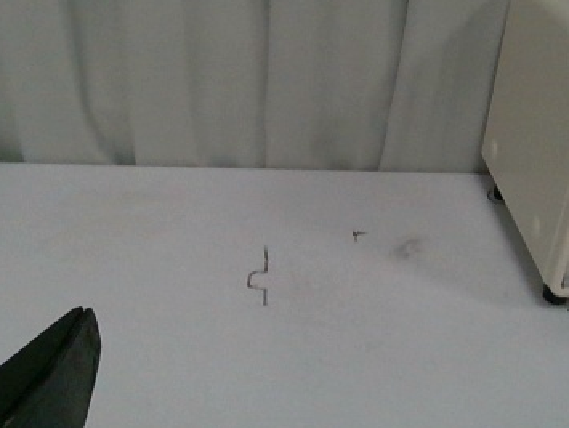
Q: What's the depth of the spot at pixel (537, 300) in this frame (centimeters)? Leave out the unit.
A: 49.3
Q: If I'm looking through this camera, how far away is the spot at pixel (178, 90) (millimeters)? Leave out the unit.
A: 558
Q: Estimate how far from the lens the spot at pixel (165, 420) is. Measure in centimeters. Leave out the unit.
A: 40.2
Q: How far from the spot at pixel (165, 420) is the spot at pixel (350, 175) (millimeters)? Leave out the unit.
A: 312
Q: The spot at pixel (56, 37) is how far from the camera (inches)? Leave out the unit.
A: 20.9
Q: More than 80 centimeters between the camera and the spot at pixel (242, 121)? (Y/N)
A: N
